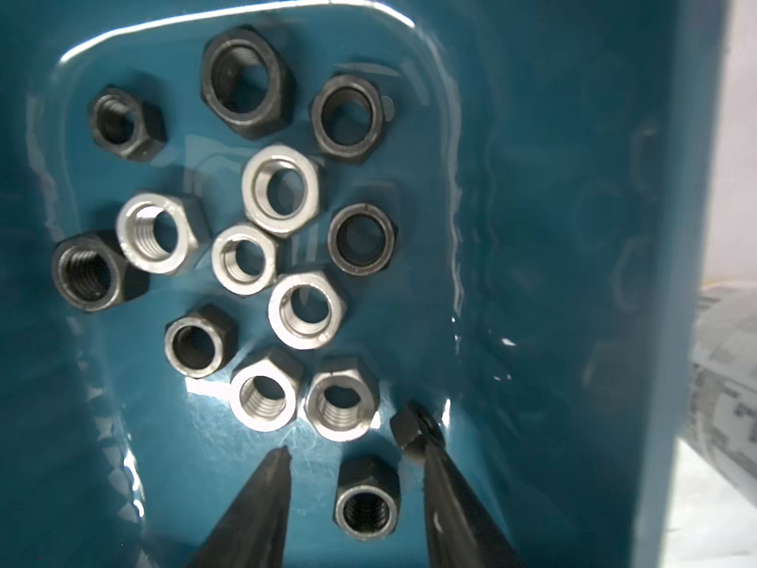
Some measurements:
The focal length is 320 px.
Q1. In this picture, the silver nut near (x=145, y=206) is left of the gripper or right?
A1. left

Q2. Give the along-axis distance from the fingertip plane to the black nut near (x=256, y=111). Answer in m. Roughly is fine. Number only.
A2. 0.04

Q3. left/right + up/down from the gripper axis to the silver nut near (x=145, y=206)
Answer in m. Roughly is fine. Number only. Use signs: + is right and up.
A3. -0.07, 0.06

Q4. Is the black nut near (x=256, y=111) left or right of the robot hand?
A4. left

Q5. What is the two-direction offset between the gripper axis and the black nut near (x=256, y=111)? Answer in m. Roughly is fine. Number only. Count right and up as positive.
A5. -0.03, 0.09

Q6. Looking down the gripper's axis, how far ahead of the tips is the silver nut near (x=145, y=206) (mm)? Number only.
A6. 35

